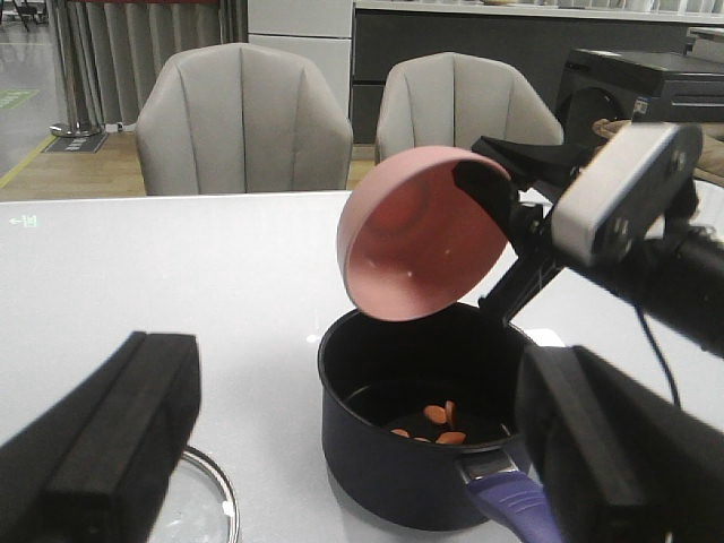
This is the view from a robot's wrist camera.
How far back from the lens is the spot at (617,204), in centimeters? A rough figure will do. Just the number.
25
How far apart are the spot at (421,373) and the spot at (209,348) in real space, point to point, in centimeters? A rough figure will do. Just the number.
21
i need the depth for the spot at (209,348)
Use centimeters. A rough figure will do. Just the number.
54
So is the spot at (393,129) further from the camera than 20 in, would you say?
Yes.
